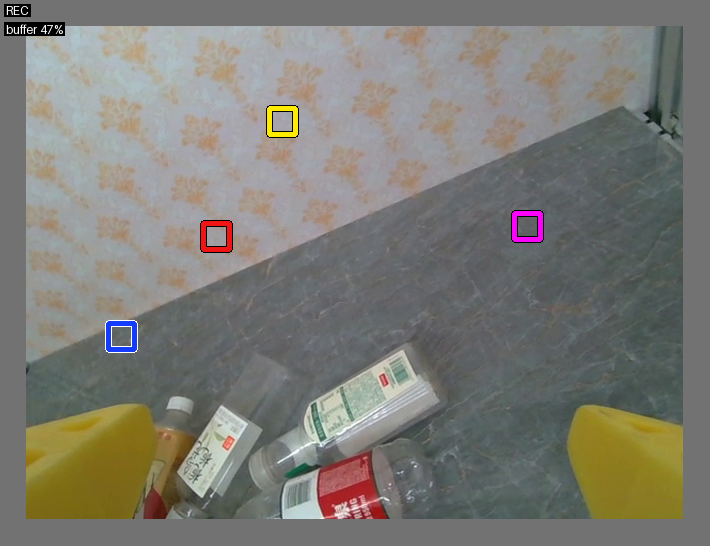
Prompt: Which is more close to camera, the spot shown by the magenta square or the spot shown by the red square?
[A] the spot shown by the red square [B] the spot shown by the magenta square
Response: B

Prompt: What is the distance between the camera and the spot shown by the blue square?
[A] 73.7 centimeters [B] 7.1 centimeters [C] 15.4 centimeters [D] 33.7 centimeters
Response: A

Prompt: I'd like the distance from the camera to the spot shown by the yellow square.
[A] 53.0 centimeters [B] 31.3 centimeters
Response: A

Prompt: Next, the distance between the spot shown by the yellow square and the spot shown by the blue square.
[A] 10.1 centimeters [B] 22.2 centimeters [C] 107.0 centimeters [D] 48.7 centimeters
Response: D

